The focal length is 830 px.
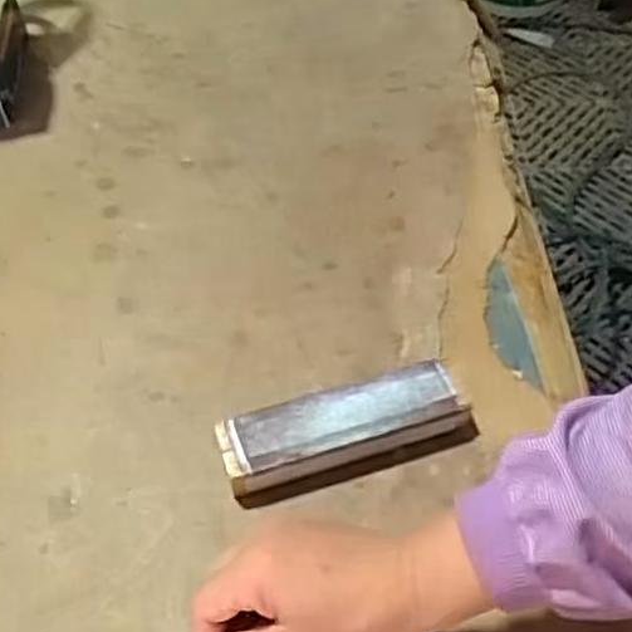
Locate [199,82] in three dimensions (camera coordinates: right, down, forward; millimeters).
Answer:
(-103, -206, 716)

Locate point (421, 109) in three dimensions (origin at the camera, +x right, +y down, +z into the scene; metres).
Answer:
(0.090, -0.178, 0.716)

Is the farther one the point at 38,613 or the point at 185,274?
the point at 185,274

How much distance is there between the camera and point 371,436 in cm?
51.0

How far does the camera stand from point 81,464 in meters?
0.522

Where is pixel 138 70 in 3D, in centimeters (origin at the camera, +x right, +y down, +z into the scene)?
(-15.9, -22.0, 72.9)

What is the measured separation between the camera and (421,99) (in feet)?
2.375

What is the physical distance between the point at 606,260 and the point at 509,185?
0.975 m

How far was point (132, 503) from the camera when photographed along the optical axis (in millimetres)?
509

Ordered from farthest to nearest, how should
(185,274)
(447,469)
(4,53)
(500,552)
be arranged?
(4,53)
(185,274)
(447,469)
(500,552)

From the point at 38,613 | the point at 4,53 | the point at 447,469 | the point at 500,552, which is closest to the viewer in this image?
the point at 500,552

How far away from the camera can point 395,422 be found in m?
0.512

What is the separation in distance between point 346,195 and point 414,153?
0.245 feet

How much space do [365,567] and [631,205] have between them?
4.730ft

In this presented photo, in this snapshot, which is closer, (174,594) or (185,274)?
(174,594)

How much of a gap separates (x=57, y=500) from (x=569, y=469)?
1.015ft

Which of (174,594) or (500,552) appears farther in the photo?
(174,594)

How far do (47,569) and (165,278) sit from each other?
0.220 meters

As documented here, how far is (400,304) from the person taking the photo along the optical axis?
596 mm

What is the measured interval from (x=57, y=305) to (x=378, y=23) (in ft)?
1.354

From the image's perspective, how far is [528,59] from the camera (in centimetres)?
189.3

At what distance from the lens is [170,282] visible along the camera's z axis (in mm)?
604

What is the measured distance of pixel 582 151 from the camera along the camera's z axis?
1727mm
